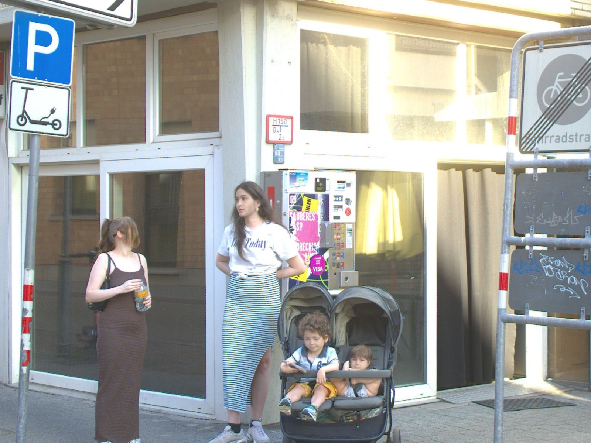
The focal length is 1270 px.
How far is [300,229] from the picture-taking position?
8687 millimetres

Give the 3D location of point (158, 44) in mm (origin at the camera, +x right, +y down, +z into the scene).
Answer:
(-1083, -1392, 10008)

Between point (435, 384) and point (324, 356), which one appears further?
point (435, 384)

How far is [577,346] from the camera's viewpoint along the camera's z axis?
11151 mm

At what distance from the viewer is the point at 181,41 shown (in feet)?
32.3

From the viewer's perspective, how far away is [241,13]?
8932 millimetres

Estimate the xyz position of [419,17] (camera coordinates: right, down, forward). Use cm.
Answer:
(95, -155, 967)

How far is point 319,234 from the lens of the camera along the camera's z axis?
882 cm

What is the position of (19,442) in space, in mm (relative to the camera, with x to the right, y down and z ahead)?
(-1941, 1542, 8916)

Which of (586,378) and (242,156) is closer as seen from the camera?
(242,156)

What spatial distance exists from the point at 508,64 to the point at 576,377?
2.87 meters

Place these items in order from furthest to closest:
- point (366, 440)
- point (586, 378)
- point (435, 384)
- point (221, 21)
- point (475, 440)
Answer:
1. point (586, 378)
2. point (435, 384)
3. point (221, 21)
4. point (475, 440)
5. point (366, 440)

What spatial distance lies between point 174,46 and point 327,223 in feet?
6.95

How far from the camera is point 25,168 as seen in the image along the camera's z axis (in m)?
11.3

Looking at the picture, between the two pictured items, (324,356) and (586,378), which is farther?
(586,378)

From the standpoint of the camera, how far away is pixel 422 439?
8906 millimetres

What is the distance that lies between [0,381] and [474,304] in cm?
437

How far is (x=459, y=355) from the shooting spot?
35.0ft

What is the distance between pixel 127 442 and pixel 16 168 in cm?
392

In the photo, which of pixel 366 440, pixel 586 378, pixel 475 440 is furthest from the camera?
pixel 586 378

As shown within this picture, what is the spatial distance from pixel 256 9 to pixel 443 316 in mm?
3000

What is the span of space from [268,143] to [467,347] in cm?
285

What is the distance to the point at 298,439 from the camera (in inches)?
293
